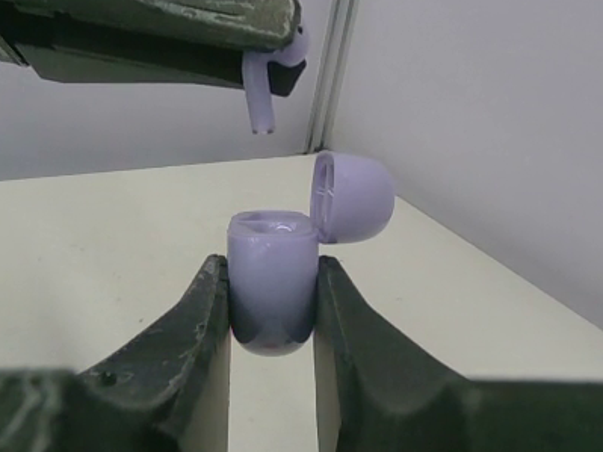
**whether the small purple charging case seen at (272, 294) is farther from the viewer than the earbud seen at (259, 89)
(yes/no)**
No

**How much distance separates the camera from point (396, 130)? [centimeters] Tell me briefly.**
Roughly 84.7 centimeters.

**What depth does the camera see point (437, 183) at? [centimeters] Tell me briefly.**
Depth: 80.0 centimeters.

